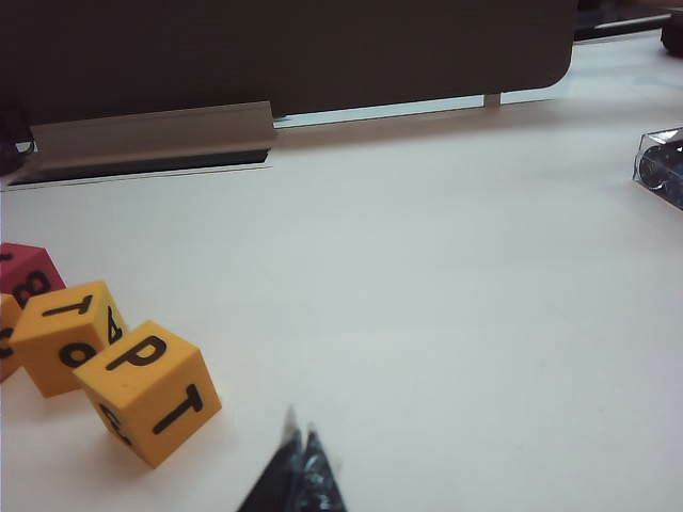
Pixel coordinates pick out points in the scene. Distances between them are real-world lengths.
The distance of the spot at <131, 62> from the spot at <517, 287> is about 618mm.
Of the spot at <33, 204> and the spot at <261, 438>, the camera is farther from the spot at <33, 204>.
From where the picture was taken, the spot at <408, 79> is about 695mm away.
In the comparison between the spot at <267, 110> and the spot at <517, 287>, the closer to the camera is the spot at <517, 287>.
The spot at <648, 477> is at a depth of 233mm.
